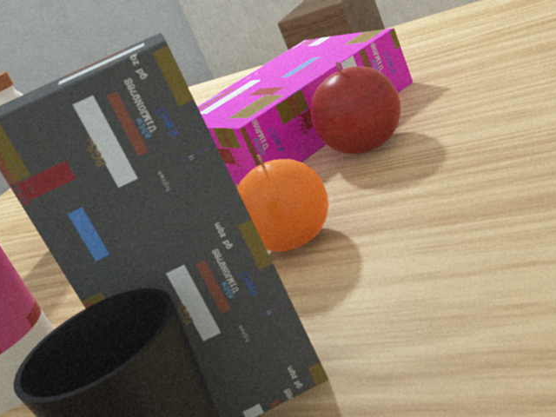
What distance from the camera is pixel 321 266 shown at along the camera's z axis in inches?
20.52

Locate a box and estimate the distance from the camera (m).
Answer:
(154, 217), 0.356 m

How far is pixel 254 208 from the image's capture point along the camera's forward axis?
53.0 cm

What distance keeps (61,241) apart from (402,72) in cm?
51.9

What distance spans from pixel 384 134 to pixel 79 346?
1.207 feet

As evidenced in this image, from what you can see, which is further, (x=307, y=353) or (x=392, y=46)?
(x=392, y=46)

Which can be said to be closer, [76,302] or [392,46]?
[76,302]

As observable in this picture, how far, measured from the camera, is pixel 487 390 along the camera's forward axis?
0.349 meters

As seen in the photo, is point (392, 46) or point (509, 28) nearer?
point (392, 46)

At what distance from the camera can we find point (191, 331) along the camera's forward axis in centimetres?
37.9

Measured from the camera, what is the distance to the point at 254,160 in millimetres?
686

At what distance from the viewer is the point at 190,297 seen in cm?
37.3

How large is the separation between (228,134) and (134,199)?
0.349m

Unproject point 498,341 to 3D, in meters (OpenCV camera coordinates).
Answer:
(0.112, 0.068, 0.376)

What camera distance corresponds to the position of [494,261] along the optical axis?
43.9 cm

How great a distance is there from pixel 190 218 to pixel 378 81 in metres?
0.329

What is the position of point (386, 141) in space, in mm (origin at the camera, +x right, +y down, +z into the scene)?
(99, -62, 680)

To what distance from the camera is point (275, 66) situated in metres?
0.834
